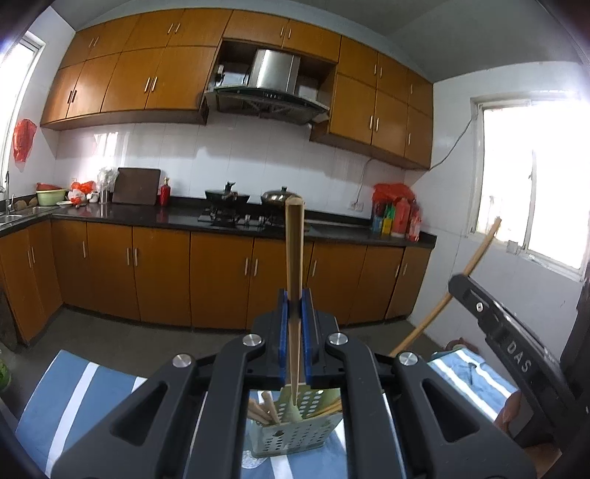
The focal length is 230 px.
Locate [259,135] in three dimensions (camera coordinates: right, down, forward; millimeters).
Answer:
(-286, -858, 1690)

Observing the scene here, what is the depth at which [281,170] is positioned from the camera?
71.42 inches

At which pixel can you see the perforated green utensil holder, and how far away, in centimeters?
(295, 434), 22.5 centimeters

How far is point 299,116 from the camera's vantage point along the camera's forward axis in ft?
5.11

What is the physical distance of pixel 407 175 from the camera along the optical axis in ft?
6.97

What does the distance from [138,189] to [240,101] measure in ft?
3.39

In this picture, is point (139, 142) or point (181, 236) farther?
point (139, 142)

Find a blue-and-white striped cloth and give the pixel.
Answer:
(74, 401)

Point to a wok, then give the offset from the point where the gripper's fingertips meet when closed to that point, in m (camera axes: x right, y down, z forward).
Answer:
[226,196], offset (-0.420, -0.303, 1.203)

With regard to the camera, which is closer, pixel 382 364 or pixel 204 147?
pixel 382 364

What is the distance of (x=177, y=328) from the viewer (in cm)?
135.0

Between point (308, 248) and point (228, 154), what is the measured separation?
38.99 inches

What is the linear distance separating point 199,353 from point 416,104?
8.711 ft

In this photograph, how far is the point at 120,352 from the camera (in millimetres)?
933

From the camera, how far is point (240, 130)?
163.7 cm

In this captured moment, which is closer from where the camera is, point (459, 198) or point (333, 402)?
point (333, 402)

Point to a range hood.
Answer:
(269, 85)

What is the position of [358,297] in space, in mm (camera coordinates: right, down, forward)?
(492, 436, 1648)

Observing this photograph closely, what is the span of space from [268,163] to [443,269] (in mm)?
1732

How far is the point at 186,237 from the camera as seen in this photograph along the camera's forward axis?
3.913 ft

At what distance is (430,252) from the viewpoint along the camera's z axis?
5.831 feet
